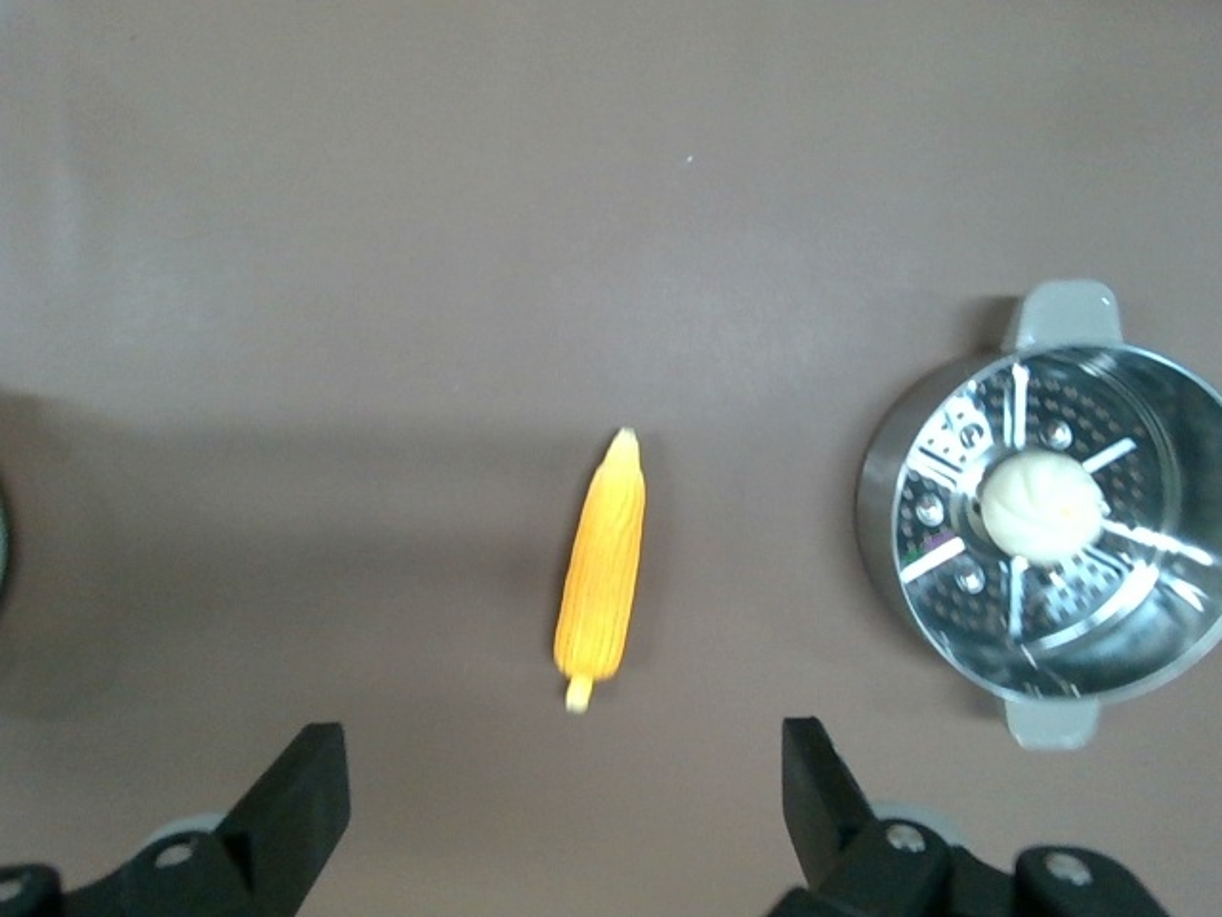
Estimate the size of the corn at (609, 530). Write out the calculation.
Physical size ≈ 20.5 cm
Edges: (577, 711), (628, 431)
Apparent size = sqrt((628 - 577)^2 + (711 - 431)^2) = 285 px
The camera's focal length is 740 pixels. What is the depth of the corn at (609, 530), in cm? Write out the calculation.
Distance = focal length * physical size / apparent size = 740 * 20.5 / 285 = 53.2 cm
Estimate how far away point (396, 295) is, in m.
0.53
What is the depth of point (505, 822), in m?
0.57
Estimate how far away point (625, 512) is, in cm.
50.2
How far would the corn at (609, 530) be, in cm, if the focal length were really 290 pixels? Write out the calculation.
Distance = focal length * physical size / apparent size = 290 * 20.5 / 285 = 20.9 cm
